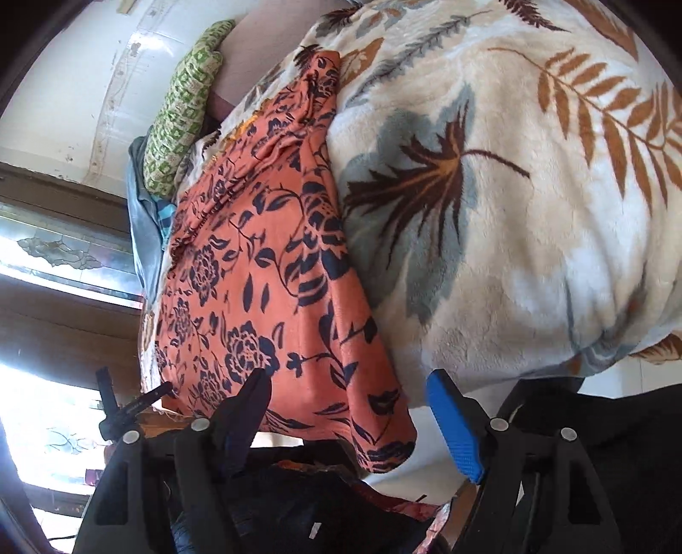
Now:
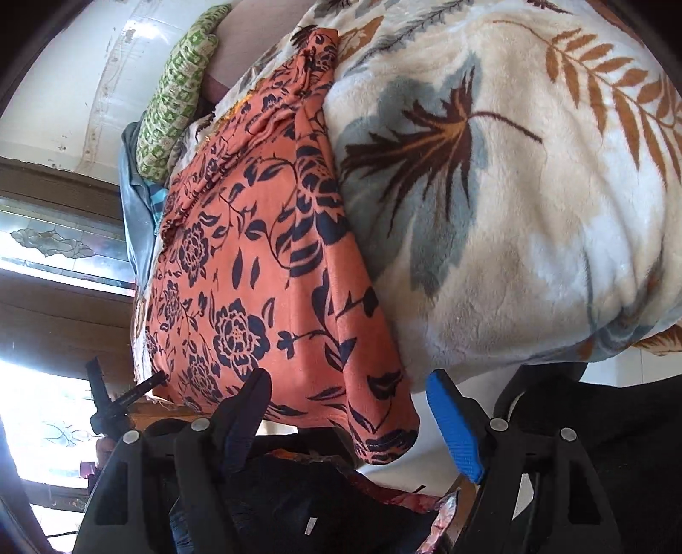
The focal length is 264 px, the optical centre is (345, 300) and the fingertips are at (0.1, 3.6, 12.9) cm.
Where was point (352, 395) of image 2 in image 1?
[354, 411]
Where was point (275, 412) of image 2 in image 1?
[284, 425]
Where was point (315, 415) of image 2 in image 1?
[321, 428]
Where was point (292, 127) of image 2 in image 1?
[297, 157]
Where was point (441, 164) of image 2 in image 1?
[435, 201]
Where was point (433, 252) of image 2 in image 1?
[426, 285]
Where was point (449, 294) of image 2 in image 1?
[440, 322]
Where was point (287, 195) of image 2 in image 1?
[294, 226]
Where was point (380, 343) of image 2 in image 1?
[379, 366]
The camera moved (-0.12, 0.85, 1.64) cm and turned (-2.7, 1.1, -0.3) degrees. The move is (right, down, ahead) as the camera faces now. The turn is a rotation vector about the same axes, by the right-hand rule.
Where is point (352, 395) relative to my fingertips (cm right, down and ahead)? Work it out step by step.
In image 1: (354, 411)
Lens distortion: small
With the camera's turn undone = (354, 411) rotated by (2.7, -1.1, 0.3) degrees = (348, 397)
Parallax in x = 348 - 352 = -4 px, too small to triangulate
Estimated depth ≈ 13.3 cm
Right of the camera ≈ 0.3 cm
Down from the camera ≈ 5.0 cm
From the fingertips = (right, down, depth) - fingertips = (0.3, 5.0, 13.3) - (0.1, 3.6, 12.9) = (0.2, 1.4, 0.4) cm
Would the fingertips close on that exact spot? maybe
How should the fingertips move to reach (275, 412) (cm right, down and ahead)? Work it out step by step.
In image 1: (284, 425)
Lens distortion: too large to triangulate
Estimated depth ≈ 20.0 cm
Right of the camera ≈ -5.8 cm
Down from the camera ≈ 9.3 cm
From the fingertips = (right, down, depth) - fingertips = (-5.8, 9.3, 20.0) - (0.1, 3.6, 12.9) = (-5.9, 5.7, 7.1) cm
Would the fingertips close on that exact spot? no
